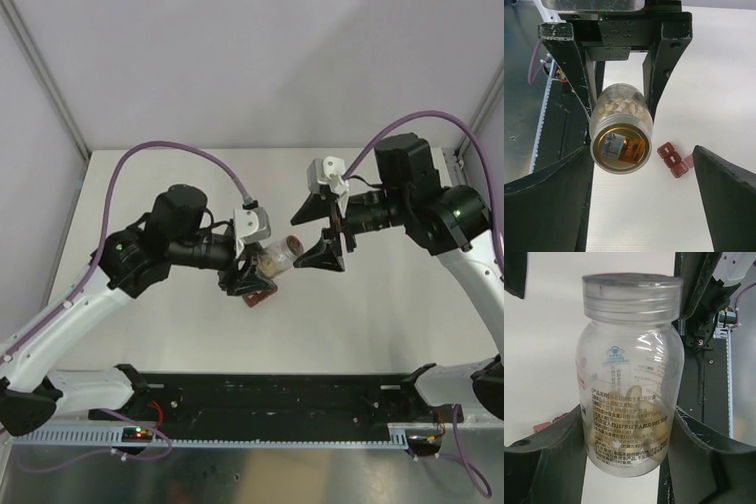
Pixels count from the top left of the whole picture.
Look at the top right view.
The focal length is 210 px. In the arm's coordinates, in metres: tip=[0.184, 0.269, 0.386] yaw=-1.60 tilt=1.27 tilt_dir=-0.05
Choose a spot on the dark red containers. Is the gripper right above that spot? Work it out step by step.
Dark red containers: at (672, 159)
Where the gripper would land: (642, 150)
Offset right in the picture ≈ 0.091 m
Offset up in the picture ≈ 0.074 m (as if seen from straight overhead; perspective puts the point's pixel below the landing spot)
Picture right, in the arm's axes = (cos(yaw), sin(yaw)) = (cos(-1.60), sin(-1.60)) = (-0.029, -1.000)
Picture up, in the arm's axes = (-sin(yaw), cos(yaw)) = (1.000, -0.029)
Move = offset right * picture right + offset up * picture up = 0.091 * (-0.029, -1.000) + 0.074 * (1.000, -0.029) = (0.071, -0.093) m
New position = tip + move = (0.184, 0.269) + (0.071, -0.093) = (0.255, 0.176) m
Distance to move = sqrt(0.071^2 + (-0.093)^2) = 0.117 m
Lined up (within 0.02 m)? 0.117 >= 0.02, so no
